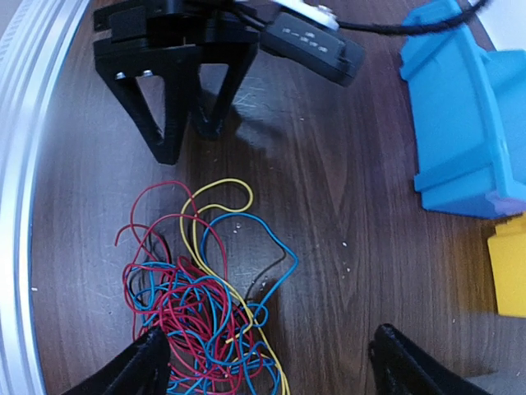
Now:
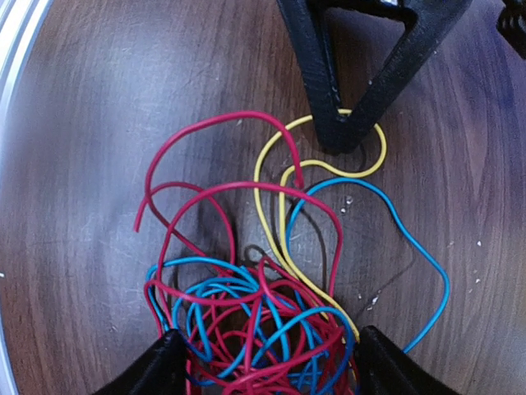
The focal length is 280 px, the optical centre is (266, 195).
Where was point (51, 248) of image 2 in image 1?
[71, 267]
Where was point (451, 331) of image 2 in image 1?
[333, 306]
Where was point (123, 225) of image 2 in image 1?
[115, 249]
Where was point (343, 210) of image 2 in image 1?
[234, 231]
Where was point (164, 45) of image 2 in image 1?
[128, 144]
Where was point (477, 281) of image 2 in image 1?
[348, 270]
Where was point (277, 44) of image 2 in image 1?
[192, 138]
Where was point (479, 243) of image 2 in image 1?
[344, 243]
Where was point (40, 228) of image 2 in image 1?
[63, 256]
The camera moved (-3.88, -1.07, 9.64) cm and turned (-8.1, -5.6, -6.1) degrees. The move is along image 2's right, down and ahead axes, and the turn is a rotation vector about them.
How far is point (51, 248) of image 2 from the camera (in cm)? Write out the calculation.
In image 1: (71, 267)
Lens distortion: too large to triangulate
Depth by eye ~ 10.5 cm
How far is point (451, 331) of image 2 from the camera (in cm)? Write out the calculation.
In image 1: (333, 306)
Lens distortion: too large to triangulate
Depth by eye ~ 12.3 cm
